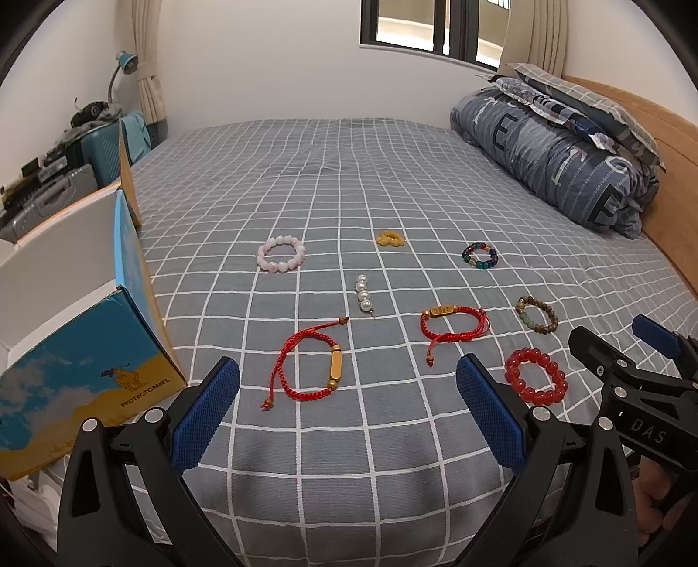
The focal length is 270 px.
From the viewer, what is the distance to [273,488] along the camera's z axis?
0.14 meters

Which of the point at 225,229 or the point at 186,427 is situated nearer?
the point at 186,427

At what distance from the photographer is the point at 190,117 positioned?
94.2 centimetres

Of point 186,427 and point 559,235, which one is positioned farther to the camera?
point 559,235

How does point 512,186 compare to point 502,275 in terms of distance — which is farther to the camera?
point 512,186

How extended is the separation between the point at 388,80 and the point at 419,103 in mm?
180

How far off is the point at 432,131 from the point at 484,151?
250 mm

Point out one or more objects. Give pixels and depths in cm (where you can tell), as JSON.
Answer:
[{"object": "pink bead bracelet", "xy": [281, 253]}, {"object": "open blue-and-yellow cardboard box", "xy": [78, 349]}, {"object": "pearl string", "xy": [364, 294]}, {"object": "gold bar", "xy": [336, 363], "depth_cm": 21.5}, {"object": "wooden headboard", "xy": [672, 144]}]

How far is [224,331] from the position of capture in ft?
0.77

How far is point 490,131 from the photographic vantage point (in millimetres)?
787

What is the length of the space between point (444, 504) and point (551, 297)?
1.005ft

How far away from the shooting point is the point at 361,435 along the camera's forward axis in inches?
6.67

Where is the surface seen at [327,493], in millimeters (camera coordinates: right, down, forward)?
(-13, 133, 135)

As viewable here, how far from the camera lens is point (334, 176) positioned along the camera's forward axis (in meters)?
0.61

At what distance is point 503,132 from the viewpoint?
2.367 feet

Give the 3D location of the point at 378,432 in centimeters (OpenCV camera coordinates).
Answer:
(2.2, 10.4, 17.1)

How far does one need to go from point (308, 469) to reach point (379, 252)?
0.872 ft

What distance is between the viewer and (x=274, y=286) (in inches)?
11.28
